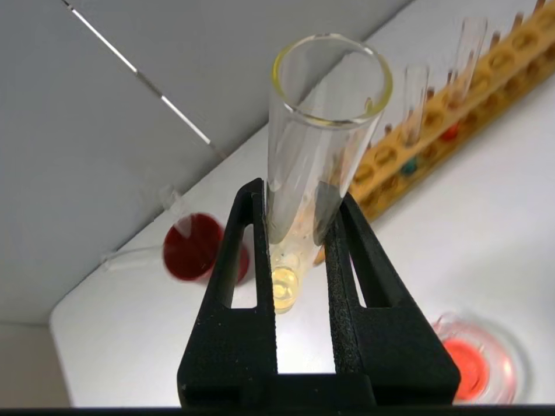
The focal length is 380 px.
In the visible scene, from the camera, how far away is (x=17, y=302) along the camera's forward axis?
21.51 inches

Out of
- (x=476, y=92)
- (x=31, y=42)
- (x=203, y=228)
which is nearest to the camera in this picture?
(x=31, y=42)

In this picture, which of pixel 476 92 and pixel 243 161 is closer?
pixel 476 92

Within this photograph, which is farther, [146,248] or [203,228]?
[146,248]

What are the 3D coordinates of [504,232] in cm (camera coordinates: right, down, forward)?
(24.2, 2.6, 40.9)

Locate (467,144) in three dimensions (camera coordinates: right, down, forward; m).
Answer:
(0.227, -0.076, 0.455)

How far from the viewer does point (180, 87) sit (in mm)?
446

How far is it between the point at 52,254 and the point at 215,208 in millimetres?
240

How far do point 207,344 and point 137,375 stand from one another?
1.661 feet

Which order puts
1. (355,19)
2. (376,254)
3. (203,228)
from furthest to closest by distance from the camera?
(355,19) > (203,228) > (376,254)

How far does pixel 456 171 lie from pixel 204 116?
0.321 metres

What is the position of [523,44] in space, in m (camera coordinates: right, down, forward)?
(0.252, -0.168, 0.392)

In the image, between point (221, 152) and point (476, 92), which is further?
point (221, 152)

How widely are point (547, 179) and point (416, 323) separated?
1.404ft

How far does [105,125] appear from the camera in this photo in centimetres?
42.6

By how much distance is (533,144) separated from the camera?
429mm

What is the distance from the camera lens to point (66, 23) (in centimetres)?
33.2

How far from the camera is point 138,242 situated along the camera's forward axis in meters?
0.581

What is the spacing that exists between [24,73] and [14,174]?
0.123 metres

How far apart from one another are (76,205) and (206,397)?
0.485 metres

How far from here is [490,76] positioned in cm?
38.4

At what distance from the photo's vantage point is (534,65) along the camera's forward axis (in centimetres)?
43.9

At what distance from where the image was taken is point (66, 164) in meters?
0.431
